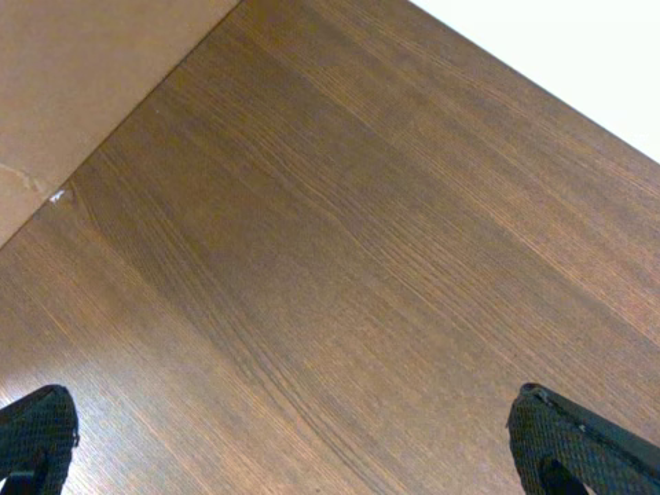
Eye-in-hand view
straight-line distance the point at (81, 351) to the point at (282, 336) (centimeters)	21
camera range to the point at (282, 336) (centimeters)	44
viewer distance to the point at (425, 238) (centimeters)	46
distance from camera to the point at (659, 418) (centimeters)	41
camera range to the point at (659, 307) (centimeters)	43
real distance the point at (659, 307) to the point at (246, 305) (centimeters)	39
